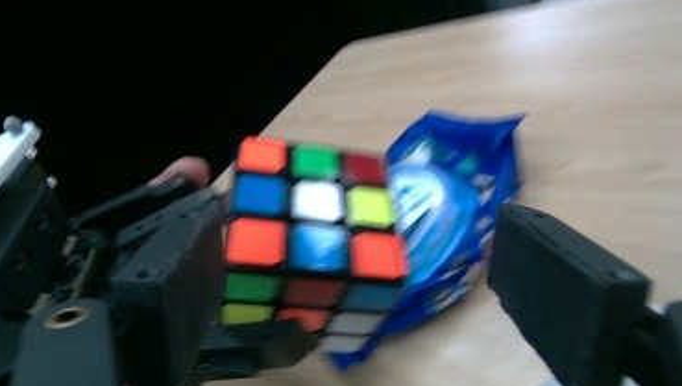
which is nearer, the cube located at x=315, y=231 or the spot at x=553, y=124
The cube located at x=315, y=231 is in front.

Tell me how far it is between the cube located at x=315, y=231 and the spot at x=579, y=325. [mm]
Best guess: 99 mm.

camera to the spot at x=377, y=32 longer than camera to the spot at x=616, y=15? Reply YES or NO.
YES.

distance from the spot at x=464, y=156 to the spot at x=551, y=211? [mm]
Somewhere around 80 mm.

depth from camera for the spot at x=579, y=325
[mm]
It's 67 mm away.

Compute the norm of the vector from the spot at x=337, y=270 to the spot at x=377, y=32. [mm]
Straight line: 1495 mm.

What's the range from the camera to the spot at x=464, y=156? [mm]
About 321 mm from the camera.

the depth at the spot at x=337, y=270? [mm]
144 mm from the camera.

